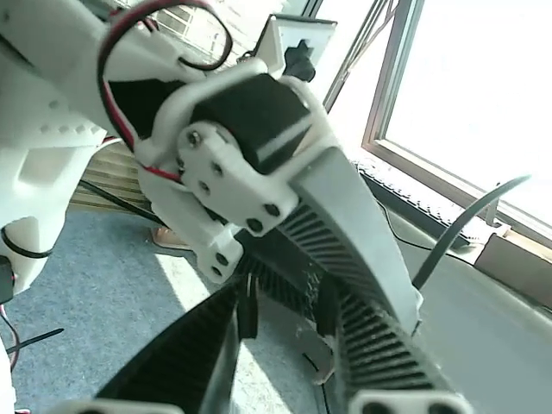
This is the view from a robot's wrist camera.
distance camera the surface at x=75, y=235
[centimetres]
80.3 centimetres or so.
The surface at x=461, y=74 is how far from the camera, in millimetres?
Depth: 721 millimetres.
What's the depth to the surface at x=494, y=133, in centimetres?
I'd estimate 73.6 centimetres.
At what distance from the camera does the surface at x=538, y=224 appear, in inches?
That's 27.5 inches.
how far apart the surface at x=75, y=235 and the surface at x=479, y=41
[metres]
Somewhere around 0.849 metres.
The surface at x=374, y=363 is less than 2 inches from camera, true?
No.
